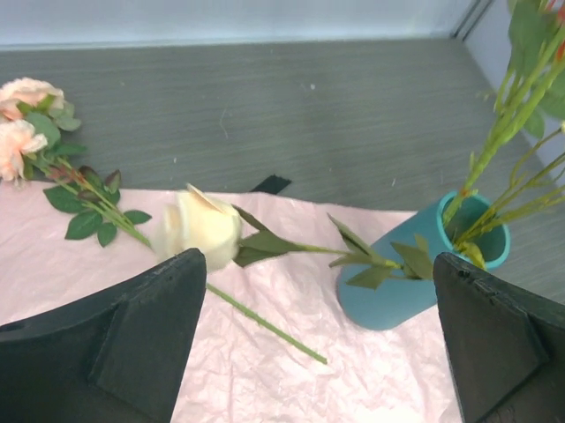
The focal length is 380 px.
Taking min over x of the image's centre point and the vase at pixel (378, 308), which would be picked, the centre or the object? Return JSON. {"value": "the centre"}
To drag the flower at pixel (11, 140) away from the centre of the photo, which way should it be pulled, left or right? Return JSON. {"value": "left"}
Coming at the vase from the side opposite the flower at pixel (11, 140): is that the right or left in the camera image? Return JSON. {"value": "right"}
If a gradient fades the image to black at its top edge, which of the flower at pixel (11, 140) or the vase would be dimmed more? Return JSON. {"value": "the flower"}
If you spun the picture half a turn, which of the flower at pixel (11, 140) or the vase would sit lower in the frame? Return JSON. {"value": "the flower"}
